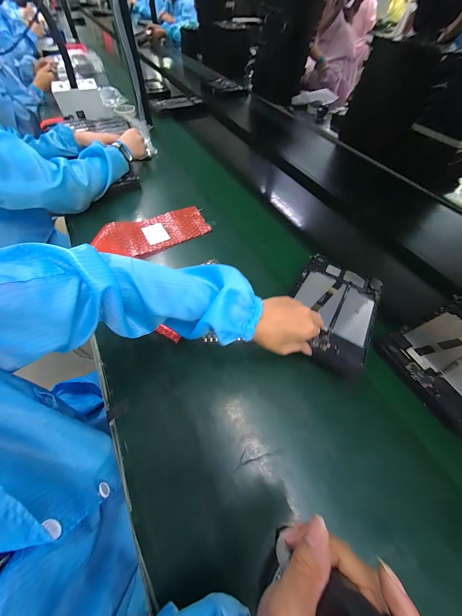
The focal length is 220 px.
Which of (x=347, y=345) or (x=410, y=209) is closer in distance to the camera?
(x=347, y=345)

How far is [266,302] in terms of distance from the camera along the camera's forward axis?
30.3 centimetres

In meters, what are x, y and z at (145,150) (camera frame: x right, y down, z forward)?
(-0.269, -0.492, 0.686)

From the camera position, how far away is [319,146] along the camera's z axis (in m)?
0.93

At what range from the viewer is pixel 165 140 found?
851mm

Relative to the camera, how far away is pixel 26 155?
0.46 m

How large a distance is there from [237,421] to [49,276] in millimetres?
304

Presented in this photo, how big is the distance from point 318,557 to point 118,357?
0.36 m

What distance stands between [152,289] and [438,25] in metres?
1.31

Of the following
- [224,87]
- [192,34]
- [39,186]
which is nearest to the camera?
[39,186]

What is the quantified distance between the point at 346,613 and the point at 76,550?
25.5cm

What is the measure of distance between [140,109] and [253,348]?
0.97 m

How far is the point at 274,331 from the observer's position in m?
0.28

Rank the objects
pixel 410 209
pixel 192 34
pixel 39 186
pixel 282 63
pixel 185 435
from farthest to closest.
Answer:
pixel 192 34
pixel 282 63
pixel 410 209
pixel 39 186
pixel 185 435

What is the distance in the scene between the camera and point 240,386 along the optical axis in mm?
365

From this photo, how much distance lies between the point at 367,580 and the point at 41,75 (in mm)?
1687

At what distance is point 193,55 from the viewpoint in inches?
59.54

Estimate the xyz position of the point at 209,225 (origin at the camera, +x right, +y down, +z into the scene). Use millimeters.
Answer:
(-54, -206, 548)

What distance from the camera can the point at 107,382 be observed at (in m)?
0.35

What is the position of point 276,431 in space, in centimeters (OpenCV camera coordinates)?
(6.7, 18.1, 32.3)

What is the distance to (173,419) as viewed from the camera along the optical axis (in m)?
0.34

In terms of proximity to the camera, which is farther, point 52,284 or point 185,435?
point 185,435

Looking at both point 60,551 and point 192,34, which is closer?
point 60,551
